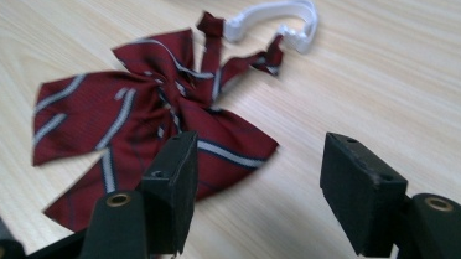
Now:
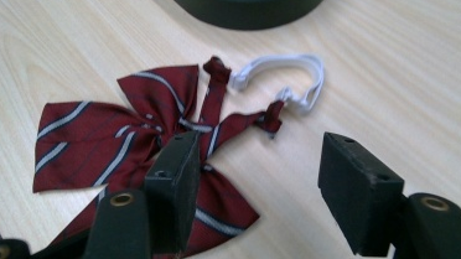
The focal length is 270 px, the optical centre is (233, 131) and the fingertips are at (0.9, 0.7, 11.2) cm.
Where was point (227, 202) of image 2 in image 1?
[241, 138]
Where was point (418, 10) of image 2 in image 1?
out of view
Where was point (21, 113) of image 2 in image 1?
[16, 98]
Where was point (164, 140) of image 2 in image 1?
[166, 91]
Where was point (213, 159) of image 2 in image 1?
[220, 100]
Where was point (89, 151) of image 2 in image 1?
[89, 117]
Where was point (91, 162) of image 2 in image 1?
[91, 127]
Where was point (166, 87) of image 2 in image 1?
[162, 45]
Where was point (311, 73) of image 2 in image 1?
[303, 17]
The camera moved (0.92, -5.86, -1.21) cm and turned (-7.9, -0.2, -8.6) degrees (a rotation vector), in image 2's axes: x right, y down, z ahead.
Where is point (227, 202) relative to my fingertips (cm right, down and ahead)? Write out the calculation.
Same point in image 1: (241, 138)
Lens distortion: small
Without the rotation = (241, 138) rotated by (7.9, 0.2, 8.6) degrees = (244, 102)
Disparity in y = 102 - 202 = -100 px
Pixels from centre = 102 - 131 = -29 px
Depth = (focal length * move down - pixels from centre * move ahead) / disparity = (270 * (-5.86) - (-29) * (-1.21)) / (-100) = (-1582.2 - 35.09) / (-100) = -1617.29 / (-100) = 16.2 cm
Right of the camera = (x - centre x) * depth / focal length = (227 - 233) * 16.2 / 270 = -0.4 cm
Down from the camera = (y - centre y) * depth / focal length = (202 - 131) * 16.2 / 270 = 4.3 cm
From the fingertips = (right, down, depth) - fingertips = (-0.4, 4.3, 16.2) - (0.9, 0.7, 11.2) = (-1.3, 3.6, 5.0) cm
Between the fingers? no
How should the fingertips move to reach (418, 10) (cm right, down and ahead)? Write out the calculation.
Same point in image 1: out of view, so can't triangulate
Depth ≈ 21.7 cm
Right of the camera ≈ 15.0 cm
Down from the camera ≈ -9.8 cm
From the fingertips = (right, down, depth) - fingertips = (15.0, -9.8, 21.7) - (0.9, 0.7, 11.2) = (14.1, -10.5, 10.5) cm
Between the fingers? no
